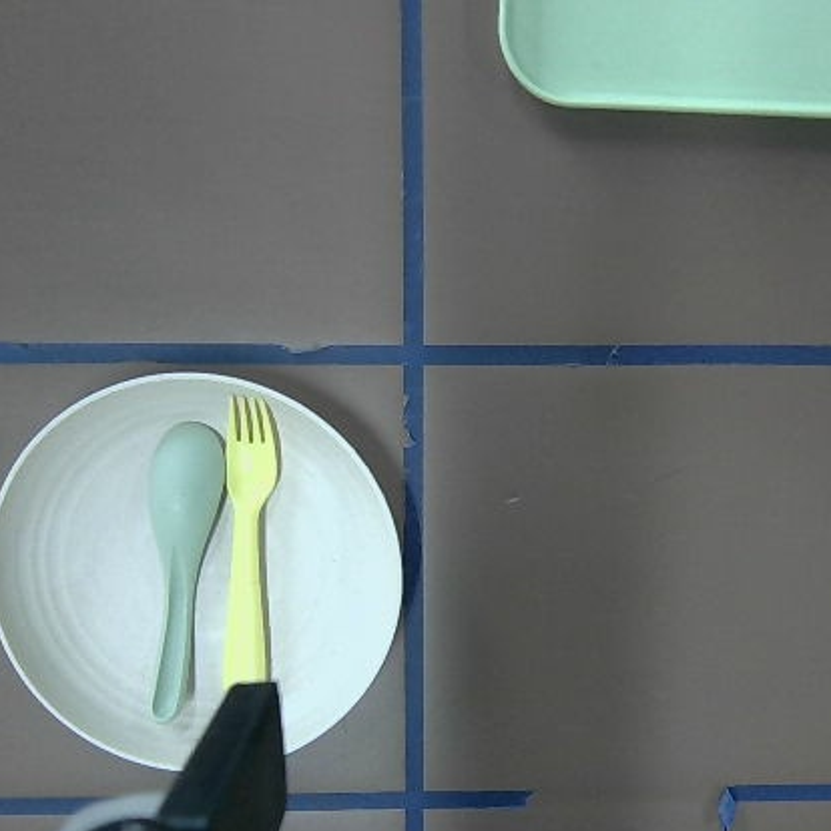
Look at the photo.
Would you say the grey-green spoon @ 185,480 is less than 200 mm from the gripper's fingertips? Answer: No.
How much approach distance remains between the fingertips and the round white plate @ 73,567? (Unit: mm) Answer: 295 mm.
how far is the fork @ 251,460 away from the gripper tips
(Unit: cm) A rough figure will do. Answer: 32 cm.
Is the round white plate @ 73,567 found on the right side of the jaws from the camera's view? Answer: No.
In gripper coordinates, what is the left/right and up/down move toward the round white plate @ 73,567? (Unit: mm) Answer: Left 228 mm, then down 69 mm.
